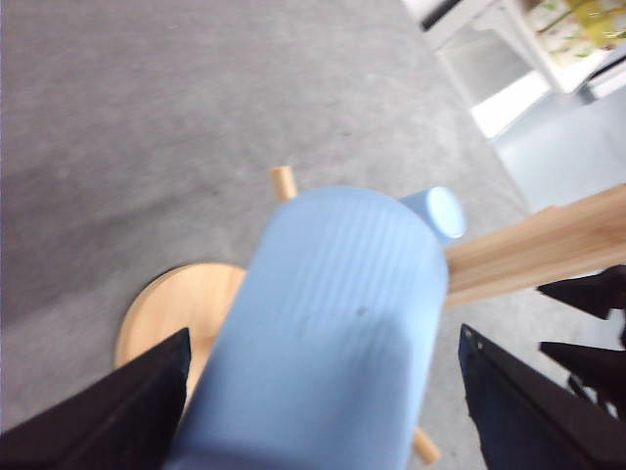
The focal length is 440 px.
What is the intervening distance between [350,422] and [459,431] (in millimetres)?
468

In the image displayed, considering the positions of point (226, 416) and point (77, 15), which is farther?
point (77, 15)

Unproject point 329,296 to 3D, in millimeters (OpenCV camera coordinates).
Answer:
(1, 16, 113)

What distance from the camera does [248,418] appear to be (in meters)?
0.097

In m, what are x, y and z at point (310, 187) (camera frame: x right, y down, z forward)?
(-0.017, -0.053, 0.498)

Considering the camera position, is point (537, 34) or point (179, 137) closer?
point (179, 137)

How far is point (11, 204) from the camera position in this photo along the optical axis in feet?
1.014

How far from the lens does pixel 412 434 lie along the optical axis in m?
0.112

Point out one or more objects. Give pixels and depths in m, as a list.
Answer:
- cup (322,324): 0.108 m

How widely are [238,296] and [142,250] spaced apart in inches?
10.27

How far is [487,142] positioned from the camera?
0.831 m

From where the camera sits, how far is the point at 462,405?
52.4 cm

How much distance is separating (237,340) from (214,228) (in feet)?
0.997

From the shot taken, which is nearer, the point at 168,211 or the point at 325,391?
the point at 325,391

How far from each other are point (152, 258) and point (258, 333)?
0.277 m

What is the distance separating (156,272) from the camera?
35.5 cm

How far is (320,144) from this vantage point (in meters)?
0.535

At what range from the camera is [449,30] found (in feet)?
4.646
